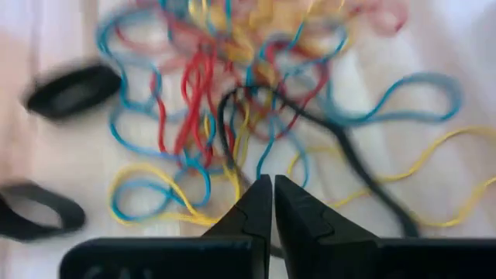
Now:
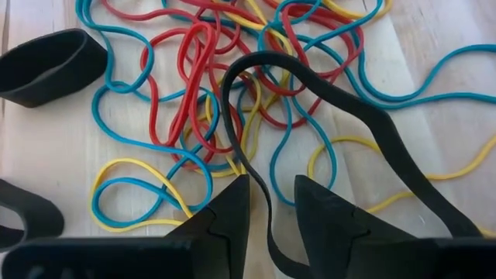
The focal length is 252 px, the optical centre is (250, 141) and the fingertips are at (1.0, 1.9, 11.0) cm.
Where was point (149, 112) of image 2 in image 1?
[157, 128]
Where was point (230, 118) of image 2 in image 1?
[224, 133]
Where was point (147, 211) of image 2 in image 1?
[157, 208]
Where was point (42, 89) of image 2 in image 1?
[70, 110]
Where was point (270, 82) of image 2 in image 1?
[256, 104]
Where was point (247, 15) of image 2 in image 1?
[238, 49]
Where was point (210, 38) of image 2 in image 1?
[208, 68]
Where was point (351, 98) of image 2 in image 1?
[318, 120]
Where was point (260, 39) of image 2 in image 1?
[248, 69]
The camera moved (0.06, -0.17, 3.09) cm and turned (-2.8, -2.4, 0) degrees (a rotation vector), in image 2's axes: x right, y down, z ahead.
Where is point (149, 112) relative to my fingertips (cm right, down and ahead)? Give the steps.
In image 1: (157, 128)
Lens distortion: small
Corrected for the turn = (157, 128) rotated by (2.8, 2.4, 0) degrees = (169, 116)
Shift in x = 169 − 149 = 20 px
Pixels from centre = 169 − 250 = -81 px
Depth = (focal length × move right − pixels from centre × move ahead) ÷ shift = (252 × 0.06 − (-81) × 3.09) ÷ 20 = (15.12 − (-250.29)) ÷ 20 = 265.41 ÷ 20 = 13.3 cm
Right of the camera = (x − centre x) × depth ÷ focal length = (149 − 250) × 13.3 ÷ 252 = -5.3 cm
Down from the camera = (y − centre y) × depth ÷ focal length = (112 − 141) × 13.3 ÷ 252 = -1.5 cm
Offset = (right, down, depth) − fingertips = (-5.3, -1.5, 13.3) − (1.0, 1.9, 11.0) = (-6.3, -3.4, 2.3) cm
If I closed now, would that point be between the fingertips? no
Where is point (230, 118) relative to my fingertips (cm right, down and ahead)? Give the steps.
In image 1: (224, 133)
Lens distortion: small
Corrected for the turn = (224, 133) rotated by (2.8, 2.4, 0) degrees = (235, 121)
Shift in x = 235 − 230 = 5 px, too small to triangulate
Estimated depth ≈ 12.2 cm
Right of the camera = (x − centre x) × depth ÷ focal length = (230 − 250) × 12.2 ÷ 252 = -1.0 cm
Down from the camera = (y − centre y) × depth ÷ focal length = (118 − 141) × 12.2 ÷ 252 = -1.1 cm
Offset = (right, down, depth) − fingertips = (-1.0, -1.1, 12.2) − (1.0, 1.9, 11.0) = (-2.0, -3.0, 1.2) cm
If I closed now, would that point be between the fingertips? no
